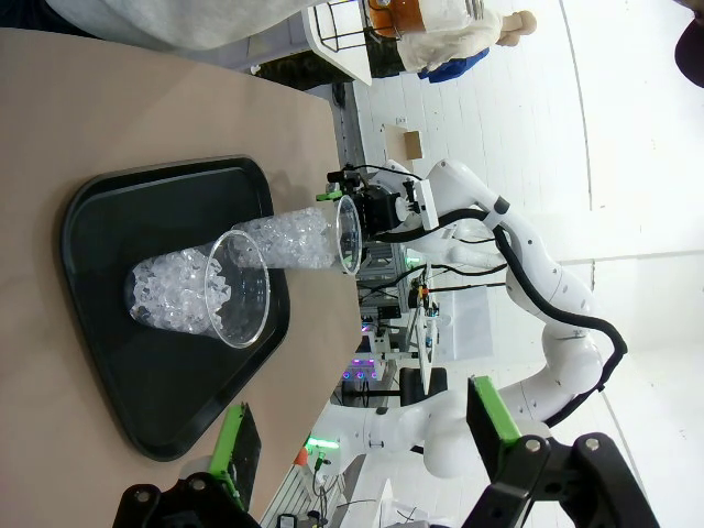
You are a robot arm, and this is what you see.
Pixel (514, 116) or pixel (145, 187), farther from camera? pixel (514, 116)
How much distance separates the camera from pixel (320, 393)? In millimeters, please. 737 millimetres
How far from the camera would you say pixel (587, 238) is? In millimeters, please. 3735 millimetres
